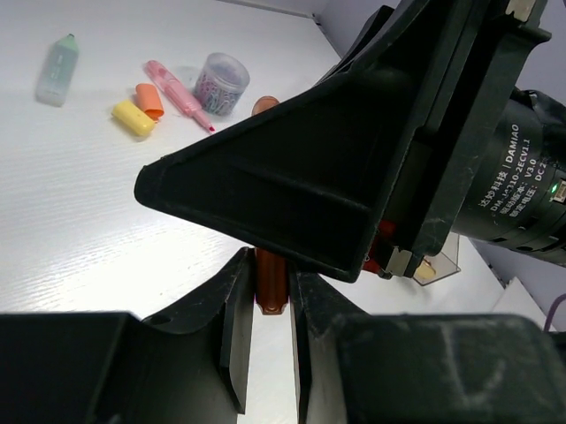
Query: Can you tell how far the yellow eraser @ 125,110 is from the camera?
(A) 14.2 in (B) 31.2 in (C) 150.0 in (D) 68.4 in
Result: A
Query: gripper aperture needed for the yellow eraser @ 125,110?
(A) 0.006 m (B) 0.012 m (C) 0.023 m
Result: C
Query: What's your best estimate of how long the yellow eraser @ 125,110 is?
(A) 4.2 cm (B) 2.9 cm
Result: A
